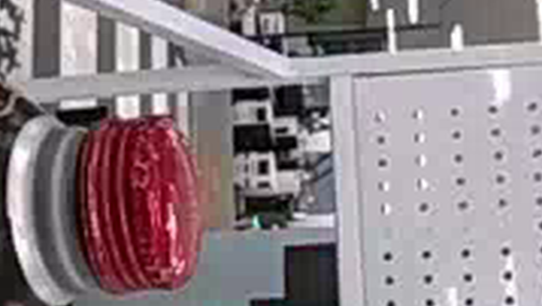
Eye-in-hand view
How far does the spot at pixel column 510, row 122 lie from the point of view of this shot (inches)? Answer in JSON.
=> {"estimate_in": 18.3}
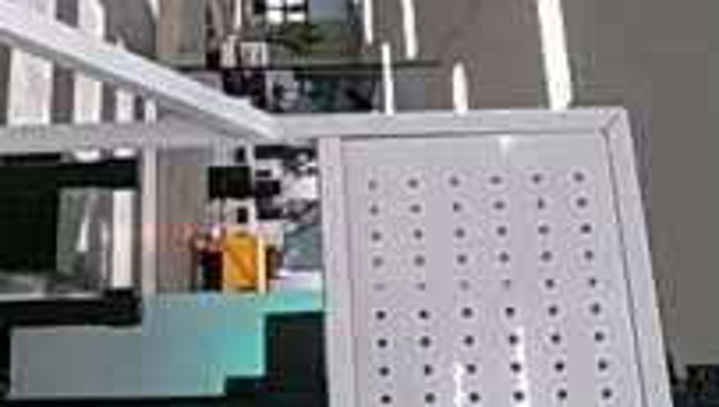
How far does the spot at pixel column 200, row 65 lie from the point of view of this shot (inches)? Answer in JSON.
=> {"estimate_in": 290.9}
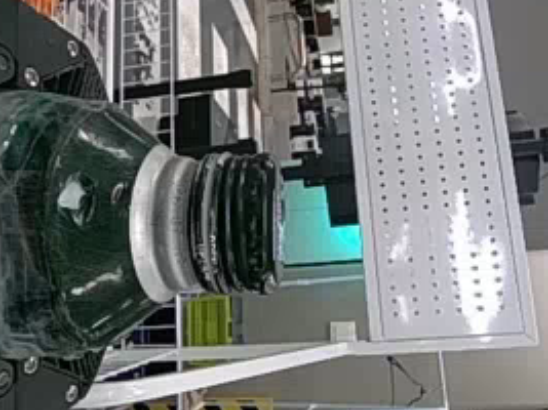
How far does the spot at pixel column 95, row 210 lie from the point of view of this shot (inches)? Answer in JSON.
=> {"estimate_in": 4.2}
